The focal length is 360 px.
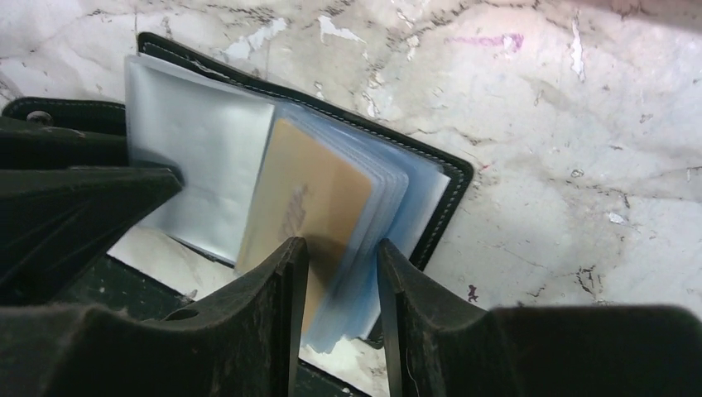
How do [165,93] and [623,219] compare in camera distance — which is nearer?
[623,219]

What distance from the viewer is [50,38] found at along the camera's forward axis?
18.2 centimetres

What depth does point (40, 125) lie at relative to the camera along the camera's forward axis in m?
0.14

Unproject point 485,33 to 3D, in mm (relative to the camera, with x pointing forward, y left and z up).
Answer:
(126, -47, 59)

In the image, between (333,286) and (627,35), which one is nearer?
(627,35)

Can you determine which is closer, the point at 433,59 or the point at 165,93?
the point at 433,59

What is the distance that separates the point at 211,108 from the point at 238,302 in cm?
10.3

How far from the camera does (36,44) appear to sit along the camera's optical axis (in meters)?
0.19

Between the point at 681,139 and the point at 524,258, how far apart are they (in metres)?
0.07

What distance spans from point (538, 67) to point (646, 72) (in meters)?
0.03

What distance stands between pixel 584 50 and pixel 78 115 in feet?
0.69

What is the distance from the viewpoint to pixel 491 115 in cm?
13.5

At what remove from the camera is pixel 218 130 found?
0.525ft

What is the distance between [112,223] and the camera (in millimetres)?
155

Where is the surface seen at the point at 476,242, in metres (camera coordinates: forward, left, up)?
(0.155, -0.053, -0.018)

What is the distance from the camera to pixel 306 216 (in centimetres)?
15.1

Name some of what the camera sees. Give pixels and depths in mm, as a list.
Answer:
- gold card (310, 193): 148 mm

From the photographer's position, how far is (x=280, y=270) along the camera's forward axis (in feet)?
0.34
